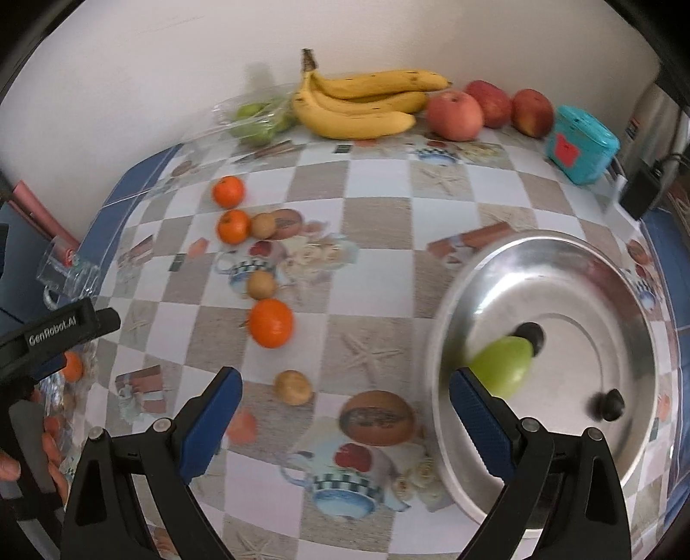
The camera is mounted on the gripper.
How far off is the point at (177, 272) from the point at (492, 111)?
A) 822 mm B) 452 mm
B

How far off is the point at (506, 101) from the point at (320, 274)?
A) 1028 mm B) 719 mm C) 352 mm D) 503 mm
C

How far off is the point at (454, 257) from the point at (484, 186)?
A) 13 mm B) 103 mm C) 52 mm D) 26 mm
B

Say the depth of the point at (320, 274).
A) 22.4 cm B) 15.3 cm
A

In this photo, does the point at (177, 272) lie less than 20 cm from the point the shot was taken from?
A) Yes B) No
B

